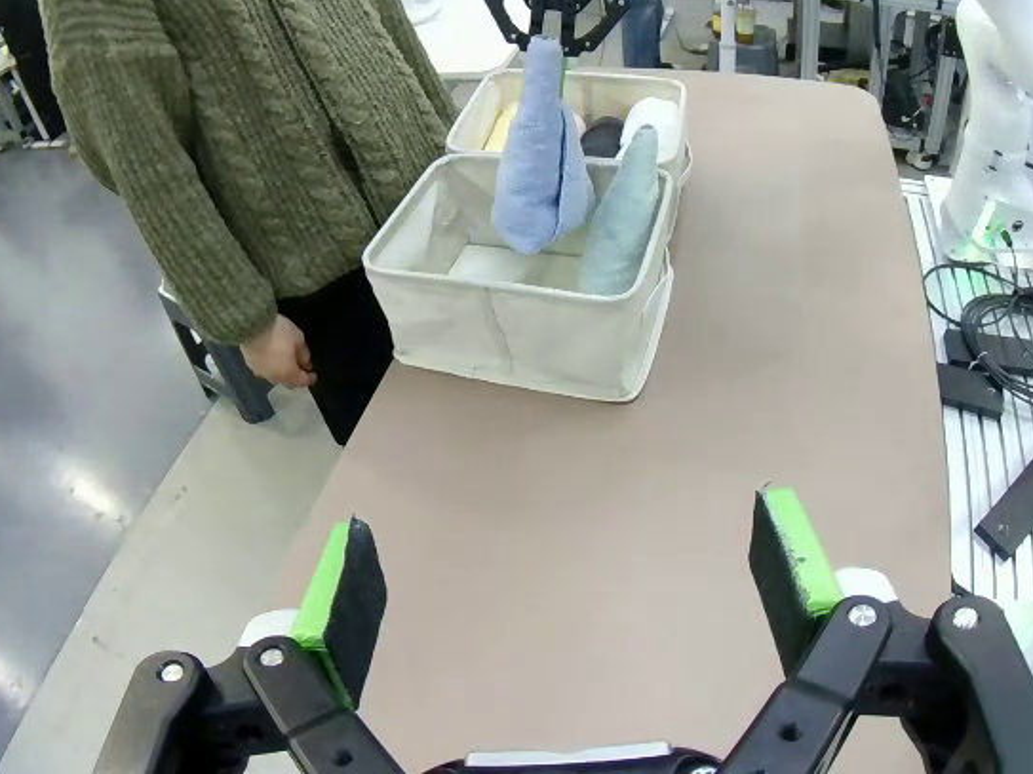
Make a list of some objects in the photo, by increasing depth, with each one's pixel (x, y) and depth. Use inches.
white fabric storage basket: [455, 299]; 25.9 in
black rectangular plastic part: [963, 388]; 29.6 in
dark gray rolled cloth: [602, 139]; 35.2 in
white fabric storage basket: [594, 96]; 36.5 in
yellow cloth: [495, 141]; 36.7 in

